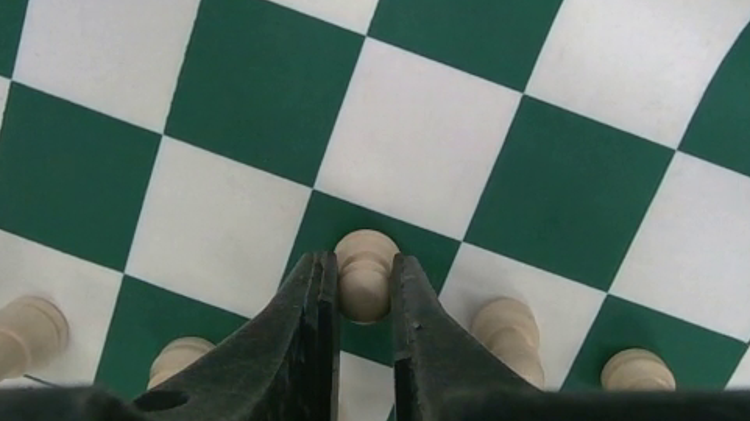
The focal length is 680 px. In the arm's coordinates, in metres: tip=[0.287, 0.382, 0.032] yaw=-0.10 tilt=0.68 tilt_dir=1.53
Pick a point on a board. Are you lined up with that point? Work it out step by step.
Board: pixel (608, 47)
Spot straight below the gripper: (367, 265)
Offset right in the image ~ 0.053 m
Offset up in the image ~ 0.047 m
Image right, in the arm's axes = (cos(yaw), sin(yaw)) = (cos(-0.10), sin(-0.10)) = (0.995, -0.100)
Image up, in the arm's axes = (-sin(yaw), cos(yaw)) = (0.100, 0.995)
Move = offset right * image right + offset up * image up = 0.053 * (0.995, -0.100) + 0.047 * (0.100, 0.995) = (0.057, 0.041) m
New position = tip + move = (0.287, 0.382) + (0.057, 0.041) = (0.344, 0.423) m
Distance to move = sqrt(0.057**2 + 0.041**2) = 0.070 m
Lined up (within 0.02 m)? 0.070 >= 0.02, so no
